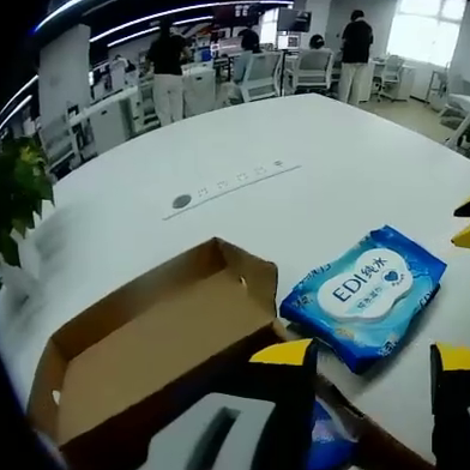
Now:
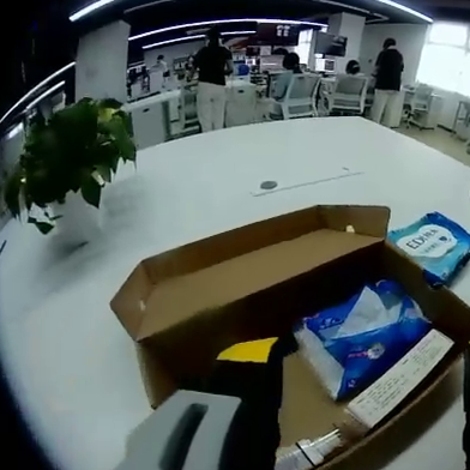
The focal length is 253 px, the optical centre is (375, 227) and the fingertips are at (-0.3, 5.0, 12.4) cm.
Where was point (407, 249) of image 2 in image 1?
[330, 306]
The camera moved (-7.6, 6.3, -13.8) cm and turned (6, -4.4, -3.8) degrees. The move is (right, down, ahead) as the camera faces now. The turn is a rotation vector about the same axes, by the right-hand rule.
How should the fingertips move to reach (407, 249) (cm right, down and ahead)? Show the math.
Match in image 1: (330, 306)
Lens distortion: small
With the camera's turn undone = (330, 306) rotated by (-6, 4.4, 3.8) degrees = (342, 332)
Disparity in y = 332 - 249 = 83 px
Pixels from centre = 332 - 227 = 105 px
Depth = (focal length × move down - pixels from centre × move ahead) / disparity = (253 × 6.3 - 105 × (-13.8)) / 83 = (1593.9 - (-1449)) / 83 = 3042.9 / 83 = 36.7 cm
Right of the camera = (x - centre x) × depth / focal length = (407 - 375) × 36.7 / 253 = 4.6 cm
Down from the camera = (y - centre y) × depth / focal length = (249 - 227) × 36.7 / 253 = 3.2 cm
From the fingertips = (right, down, depth) - fingertips = (4.6, 3.2, 36.7) - (-0.3, 5.0, 12.4) = (4.9, -1.8, 24.3) cm
Would closing now pinch that exact spot? no
